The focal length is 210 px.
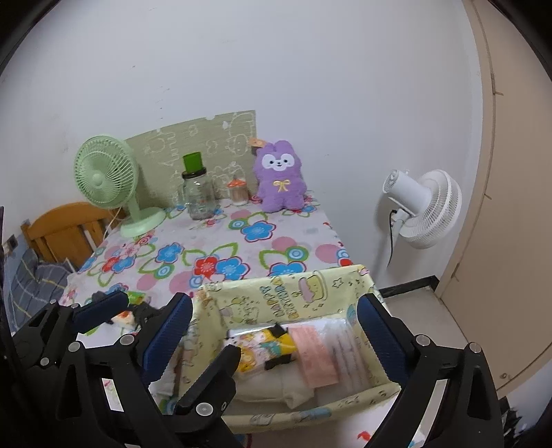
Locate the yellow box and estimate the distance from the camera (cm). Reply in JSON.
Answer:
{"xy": [345, 286], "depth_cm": 24.6}

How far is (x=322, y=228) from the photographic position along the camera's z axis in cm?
49.5

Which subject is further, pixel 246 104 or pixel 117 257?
pixel 246 104

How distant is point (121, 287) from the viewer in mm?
362

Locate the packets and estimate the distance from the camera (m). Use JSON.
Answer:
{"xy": [321, 355], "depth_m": 0.214}

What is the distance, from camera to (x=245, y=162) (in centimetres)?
65.3

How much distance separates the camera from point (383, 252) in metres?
0.902

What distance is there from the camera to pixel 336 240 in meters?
0.453

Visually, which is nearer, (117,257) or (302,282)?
(302,282)

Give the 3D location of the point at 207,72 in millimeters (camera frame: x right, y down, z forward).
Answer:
(-202, -498, 479)

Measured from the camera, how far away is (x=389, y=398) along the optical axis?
0.109 meters

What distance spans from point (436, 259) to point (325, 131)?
1.005 meters

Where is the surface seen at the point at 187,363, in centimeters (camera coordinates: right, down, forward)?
(-7.5, 11.0, 14.8)

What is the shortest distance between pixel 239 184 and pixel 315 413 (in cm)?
56.1

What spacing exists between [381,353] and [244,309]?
0.193m

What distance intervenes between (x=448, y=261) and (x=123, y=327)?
4.915ft

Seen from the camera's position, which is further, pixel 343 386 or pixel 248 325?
pixel 248 325

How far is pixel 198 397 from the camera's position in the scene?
68mm

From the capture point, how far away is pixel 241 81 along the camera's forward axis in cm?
50.9
